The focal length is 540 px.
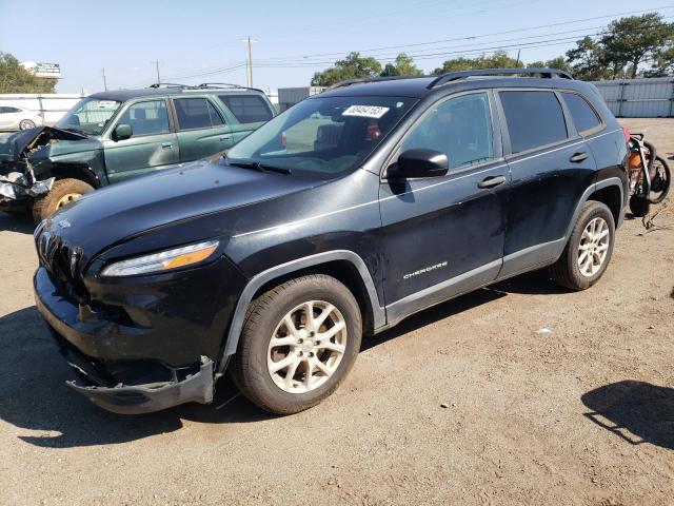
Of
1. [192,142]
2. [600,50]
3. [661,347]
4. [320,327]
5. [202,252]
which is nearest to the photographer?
[202,252]

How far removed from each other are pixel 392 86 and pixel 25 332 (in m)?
3.41

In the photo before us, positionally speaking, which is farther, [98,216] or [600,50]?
[600,50]

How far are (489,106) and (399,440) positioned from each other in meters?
2.46

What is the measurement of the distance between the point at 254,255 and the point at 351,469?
1.18 m

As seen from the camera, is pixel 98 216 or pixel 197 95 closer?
pixel 98 216

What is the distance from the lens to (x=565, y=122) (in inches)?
178

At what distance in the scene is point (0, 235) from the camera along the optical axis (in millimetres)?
7531

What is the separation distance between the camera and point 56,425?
3086 millimetres

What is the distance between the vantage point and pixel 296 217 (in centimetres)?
295

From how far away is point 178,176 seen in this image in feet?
12.2

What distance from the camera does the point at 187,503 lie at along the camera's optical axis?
248 centimetres

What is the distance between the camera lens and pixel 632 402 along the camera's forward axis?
3217 mm

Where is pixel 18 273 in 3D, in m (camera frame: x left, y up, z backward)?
(3.40, -0.22, -5.75)

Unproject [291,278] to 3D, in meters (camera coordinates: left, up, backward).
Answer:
(0.25, -0.14, -2.98)

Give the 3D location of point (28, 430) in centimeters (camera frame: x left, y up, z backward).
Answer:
(173, -100, -303)

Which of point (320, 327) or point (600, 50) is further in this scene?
point (600, 50)

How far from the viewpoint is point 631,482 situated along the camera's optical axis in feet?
8.43

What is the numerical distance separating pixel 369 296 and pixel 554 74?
3.03 metres

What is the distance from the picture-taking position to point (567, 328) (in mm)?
4227

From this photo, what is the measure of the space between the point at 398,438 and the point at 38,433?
2.00 meters

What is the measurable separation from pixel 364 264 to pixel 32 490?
6.68 ft

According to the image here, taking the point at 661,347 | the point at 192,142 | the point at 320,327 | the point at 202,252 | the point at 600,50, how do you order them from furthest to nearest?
the point at 600,50 → the point at 192,142 → the point at 661,347 → the point at 320,327 → the point at 202,252
